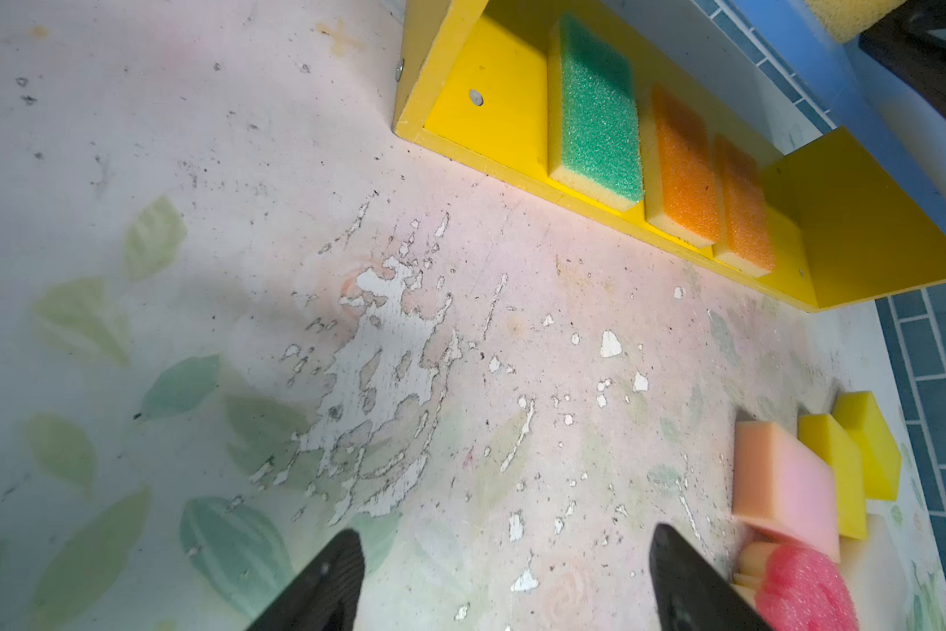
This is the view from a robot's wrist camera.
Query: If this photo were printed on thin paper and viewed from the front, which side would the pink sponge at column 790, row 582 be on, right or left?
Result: right
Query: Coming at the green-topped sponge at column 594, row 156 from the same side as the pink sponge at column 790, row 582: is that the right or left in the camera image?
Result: right
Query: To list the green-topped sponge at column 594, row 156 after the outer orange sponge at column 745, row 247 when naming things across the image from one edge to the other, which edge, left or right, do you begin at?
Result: right
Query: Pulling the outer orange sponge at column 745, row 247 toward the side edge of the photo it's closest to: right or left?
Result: right
